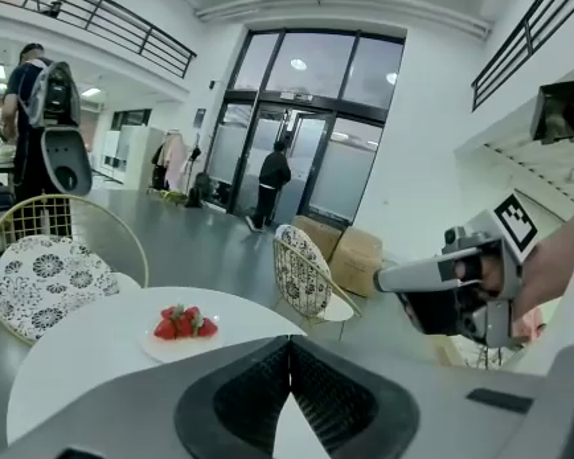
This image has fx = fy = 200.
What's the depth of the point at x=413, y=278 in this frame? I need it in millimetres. 168 mm
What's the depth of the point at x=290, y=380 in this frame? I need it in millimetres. 93 mm
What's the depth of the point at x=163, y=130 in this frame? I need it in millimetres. 4189 mm
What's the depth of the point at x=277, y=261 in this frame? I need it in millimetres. 889 mm
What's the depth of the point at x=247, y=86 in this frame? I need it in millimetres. 3772 mm
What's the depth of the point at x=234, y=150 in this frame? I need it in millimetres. 3953 mm
